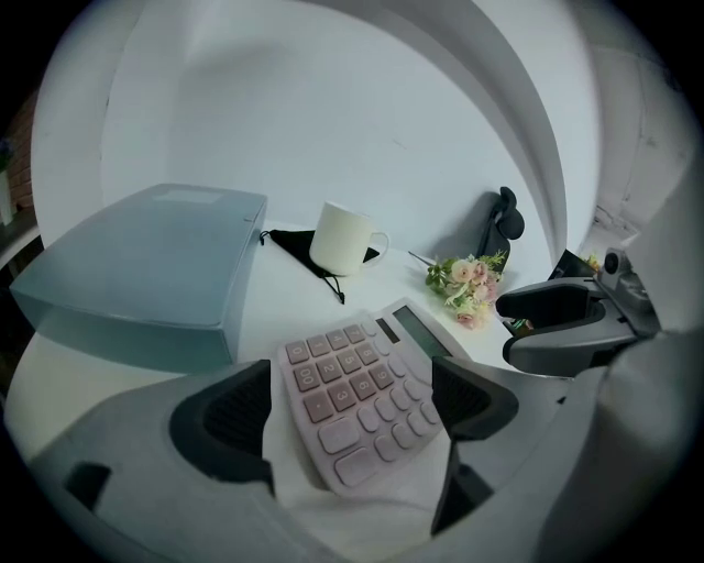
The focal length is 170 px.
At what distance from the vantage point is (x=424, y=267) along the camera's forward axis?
0.474 meters

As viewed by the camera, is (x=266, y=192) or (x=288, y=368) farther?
(x=266, y=192)

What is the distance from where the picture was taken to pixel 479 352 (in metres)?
0.223

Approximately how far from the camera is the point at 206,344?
2.82 inches

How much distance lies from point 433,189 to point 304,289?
20.95 inches

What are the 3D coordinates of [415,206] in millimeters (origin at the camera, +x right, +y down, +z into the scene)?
(206, -241, 497)

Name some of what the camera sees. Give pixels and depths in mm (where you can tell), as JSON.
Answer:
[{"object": "calculator", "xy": [378, 357]}, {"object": "table", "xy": [275, 320], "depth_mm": 157}]

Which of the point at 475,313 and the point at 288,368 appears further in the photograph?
the point at 475,313

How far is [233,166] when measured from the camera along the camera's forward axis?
11.70 inches

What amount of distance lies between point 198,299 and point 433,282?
15.51 inches

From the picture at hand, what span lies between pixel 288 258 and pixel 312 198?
0.758ft

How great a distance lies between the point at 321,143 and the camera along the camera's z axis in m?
0.330

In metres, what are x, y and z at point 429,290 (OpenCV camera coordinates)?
(0.171, 0.024, 0.346)

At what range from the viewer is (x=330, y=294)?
22.2 centimetres

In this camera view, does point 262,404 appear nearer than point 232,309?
Yes

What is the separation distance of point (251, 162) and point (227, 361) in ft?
1.396

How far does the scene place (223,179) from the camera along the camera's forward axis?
305mm

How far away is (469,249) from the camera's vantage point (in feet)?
2.278
